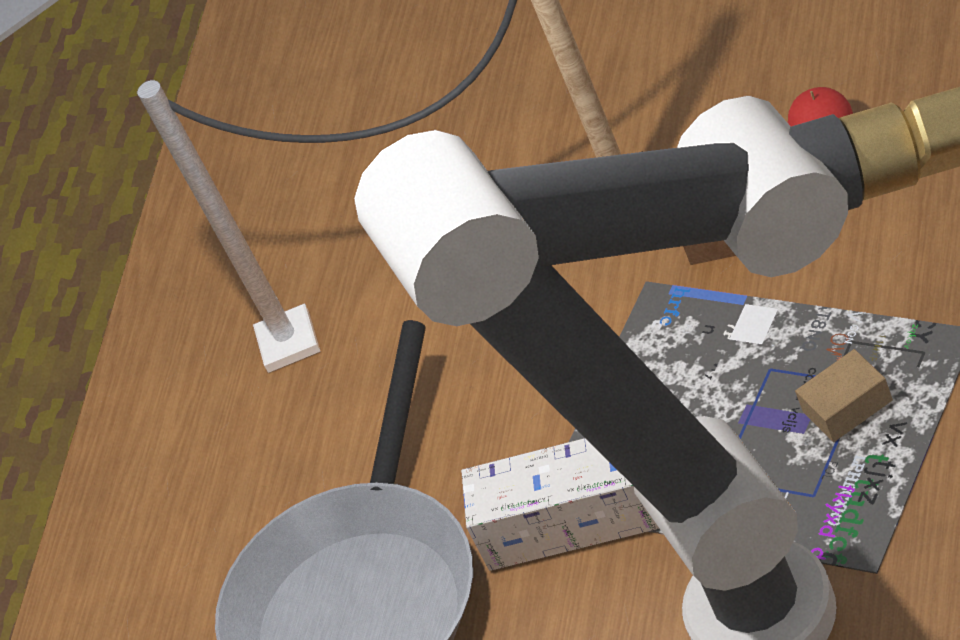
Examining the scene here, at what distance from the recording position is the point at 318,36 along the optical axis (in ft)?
11.097

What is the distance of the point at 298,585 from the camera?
9.549 feet

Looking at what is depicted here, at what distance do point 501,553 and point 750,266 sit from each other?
499 mm

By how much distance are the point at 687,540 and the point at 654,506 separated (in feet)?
0.124

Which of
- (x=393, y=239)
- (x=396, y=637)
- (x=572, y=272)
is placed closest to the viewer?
(x=393, y=239)

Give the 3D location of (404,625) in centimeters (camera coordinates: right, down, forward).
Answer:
(-6.7, 27.0, 284.4)

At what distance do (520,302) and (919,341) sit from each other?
659 mm

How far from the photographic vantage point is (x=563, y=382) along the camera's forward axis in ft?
7.865

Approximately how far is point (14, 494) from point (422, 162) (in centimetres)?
191.0

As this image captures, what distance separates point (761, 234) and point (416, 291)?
0.316 m

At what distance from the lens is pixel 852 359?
9.314 feet

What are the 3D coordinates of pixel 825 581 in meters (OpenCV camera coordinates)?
(0.289, 0.219, 2.700)

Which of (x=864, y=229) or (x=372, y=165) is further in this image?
(x=864, y=229)

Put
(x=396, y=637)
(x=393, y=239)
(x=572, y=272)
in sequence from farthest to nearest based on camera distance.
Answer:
(x=572, y=272)
(x=396, y=637)
(x=393, y=239)

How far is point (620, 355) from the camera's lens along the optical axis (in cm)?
242.4

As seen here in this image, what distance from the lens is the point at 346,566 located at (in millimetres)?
2907

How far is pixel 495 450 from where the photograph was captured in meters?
2.946

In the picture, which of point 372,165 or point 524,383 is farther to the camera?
point 524,383

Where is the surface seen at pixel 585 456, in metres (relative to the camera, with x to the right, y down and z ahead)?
(0.092, 0.119, 2.816)

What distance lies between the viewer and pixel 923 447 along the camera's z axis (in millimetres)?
2796

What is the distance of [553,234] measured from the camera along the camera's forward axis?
2.312 m

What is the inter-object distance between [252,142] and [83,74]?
1299 mm

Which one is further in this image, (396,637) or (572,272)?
(572,272)
